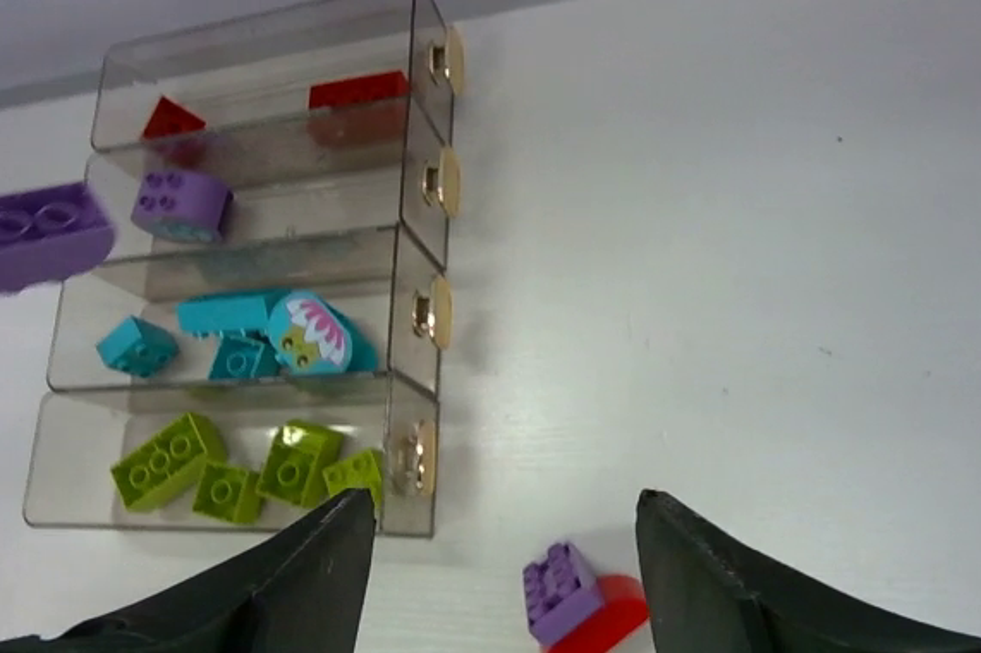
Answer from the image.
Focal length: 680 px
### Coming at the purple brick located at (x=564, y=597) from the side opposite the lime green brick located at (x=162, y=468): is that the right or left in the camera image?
right

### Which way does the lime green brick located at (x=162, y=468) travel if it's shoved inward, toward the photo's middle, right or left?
right

